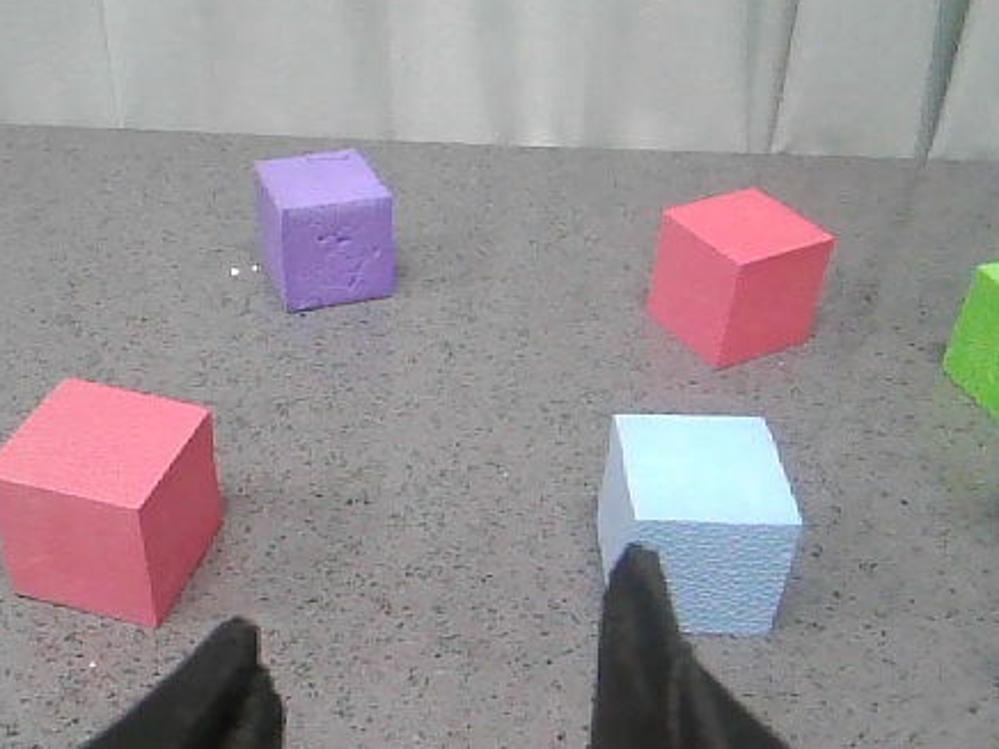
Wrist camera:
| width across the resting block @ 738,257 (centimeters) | 8.2 |
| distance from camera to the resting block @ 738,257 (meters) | 0.534 |
